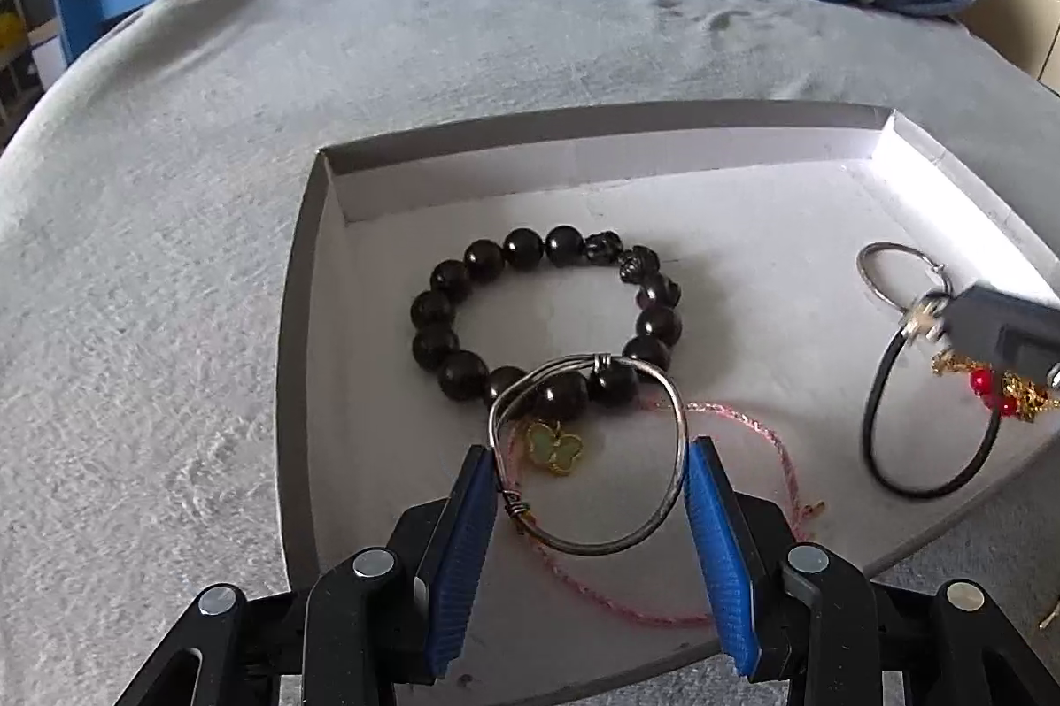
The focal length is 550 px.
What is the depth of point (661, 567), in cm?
12.6
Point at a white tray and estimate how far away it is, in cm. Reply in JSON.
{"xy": [758, 204], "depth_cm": 23.4}
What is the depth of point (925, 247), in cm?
22.9
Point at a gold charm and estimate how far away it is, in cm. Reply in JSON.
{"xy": [551, 448], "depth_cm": 14.3}
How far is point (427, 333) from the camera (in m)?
0.15
